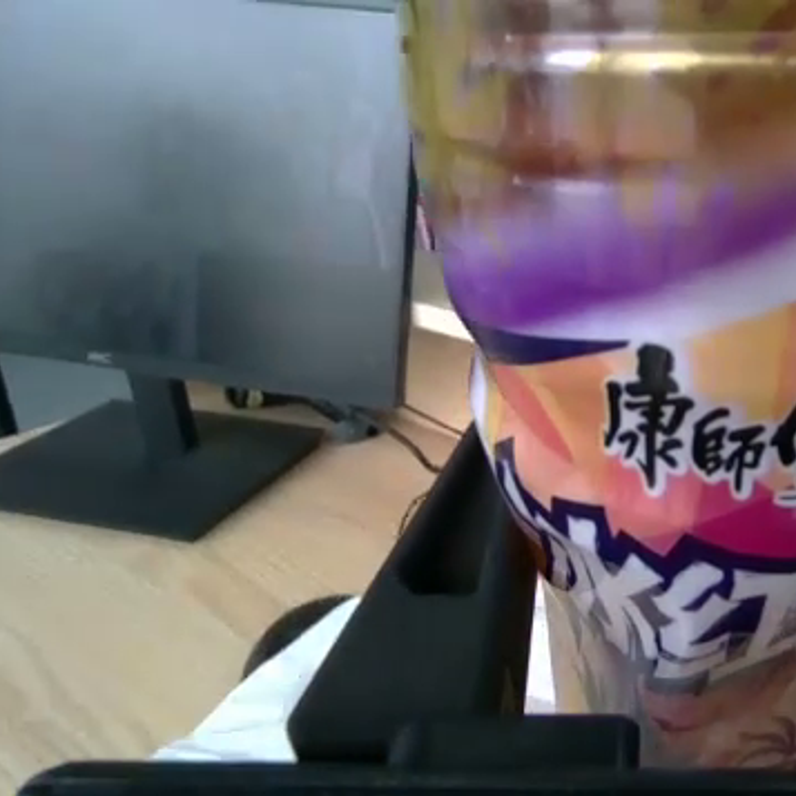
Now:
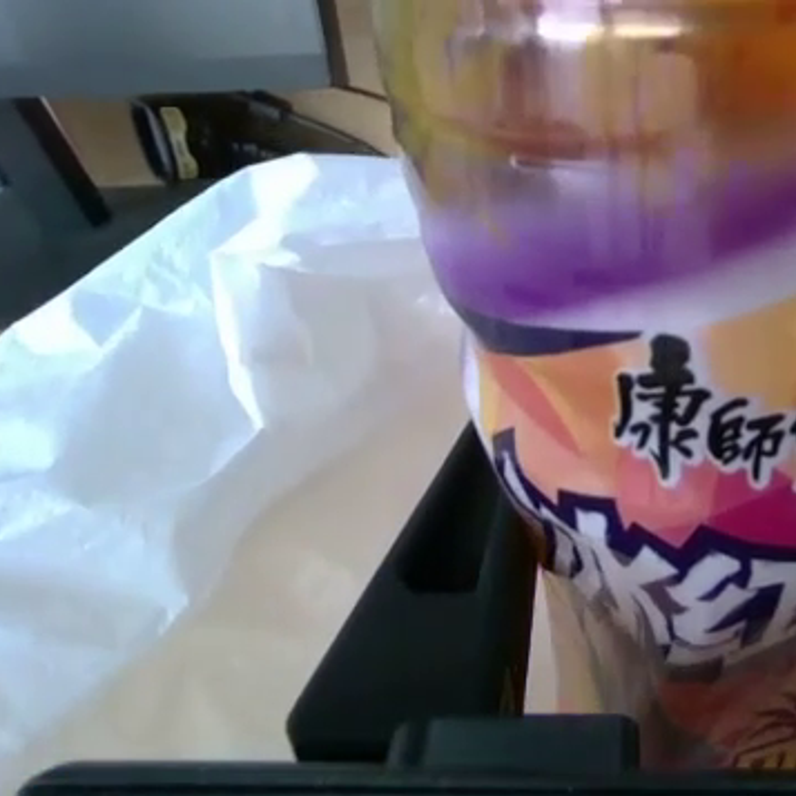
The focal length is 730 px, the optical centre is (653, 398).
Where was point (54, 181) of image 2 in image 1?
[168, 416]
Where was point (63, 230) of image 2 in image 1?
[162, 448]
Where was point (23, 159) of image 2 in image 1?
[152, 399]
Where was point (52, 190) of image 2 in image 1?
[164, 421]
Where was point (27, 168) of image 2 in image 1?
[153, 404]
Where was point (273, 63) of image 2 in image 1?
[360, 390]
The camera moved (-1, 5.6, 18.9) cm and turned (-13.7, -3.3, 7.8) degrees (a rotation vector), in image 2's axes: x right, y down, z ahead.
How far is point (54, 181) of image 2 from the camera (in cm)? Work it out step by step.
Same point in image 1: (168, 416)
Lens distortion: small
Corrected for the turn = (168, 416) rotated by (13.7, 3.3, -7.8) degrees = (216, 304)
Disparity in x = 216 - 54 = 162 px
Pixels from centre = 216 - 653 = -437 px
Depth = (focal length * move right - pixels from centre * move ahead) / disparity = (730 * (-1) - (-437) * 18.9) / 162 = (-730 - (-8259.3)) / 162 = 7529.3 / 162 = 46.5 cm
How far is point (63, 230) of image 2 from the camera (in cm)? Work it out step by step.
Same point in image 1: (162, 448)
Lens distortion: small
Corrected for the turn = (162, 448) rotated by (13.7, 3.3, -7.8) degrees = (219, 336)
Disparity in x = 219 - 63 = 156 px
Pixels from centre = 219 - 653 = -434 px
Depth = (focal length * move right - pixels from centre * move ahead) / disparity = (730 * (-1) - (-434) * 18.9) / 156 = (-730 - (-8202.6)) / 156 = 7472.6 / 156 = 47.9 cm
